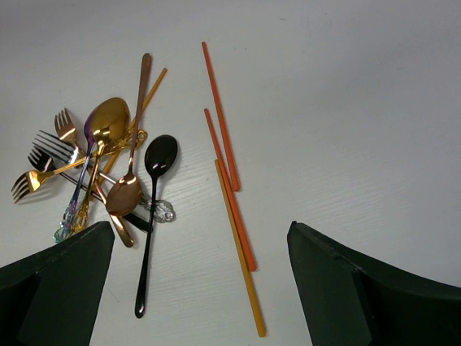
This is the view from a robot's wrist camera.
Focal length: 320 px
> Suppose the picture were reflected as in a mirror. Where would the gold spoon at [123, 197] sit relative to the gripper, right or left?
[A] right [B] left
[A]
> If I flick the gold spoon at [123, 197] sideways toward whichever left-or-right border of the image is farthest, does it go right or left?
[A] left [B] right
[B]
